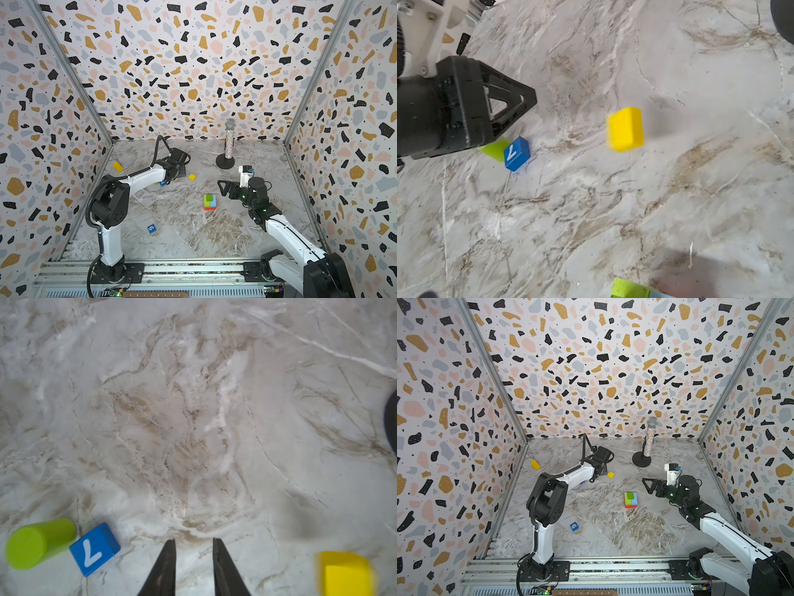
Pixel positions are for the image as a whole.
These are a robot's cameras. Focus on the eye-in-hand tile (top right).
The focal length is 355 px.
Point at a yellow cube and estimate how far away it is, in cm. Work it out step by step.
Location: (624, 129)
Endpoints: (622, 108), (626, 150)
Apparent span = √((626 − 622)² + (150 − 108)²) = 42 px
Actual span ≈ 3.7 cm
Distance from the camera = focal length × actual span ÷ apparent span = 355 × 3.7 ÷ 42 = 31.3 cm
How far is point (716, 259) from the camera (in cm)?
25.6
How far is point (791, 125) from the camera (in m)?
0.270
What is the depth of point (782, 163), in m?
0.260
